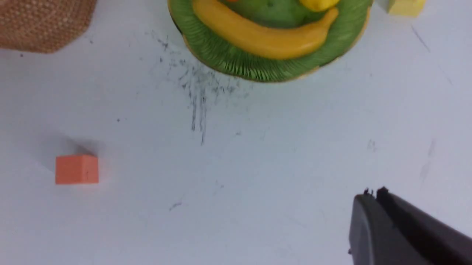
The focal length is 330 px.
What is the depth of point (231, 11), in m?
0.394
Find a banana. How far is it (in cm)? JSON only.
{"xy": [274, 43], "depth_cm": 37.1}
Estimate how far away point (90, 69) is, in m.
0.460
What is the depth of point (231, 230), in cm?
40.3
